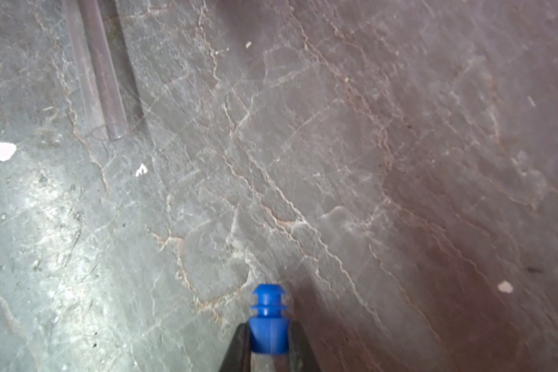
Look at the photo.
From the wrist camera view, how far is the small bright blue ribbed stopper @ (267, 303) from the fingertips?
Distance is 0.015 m.

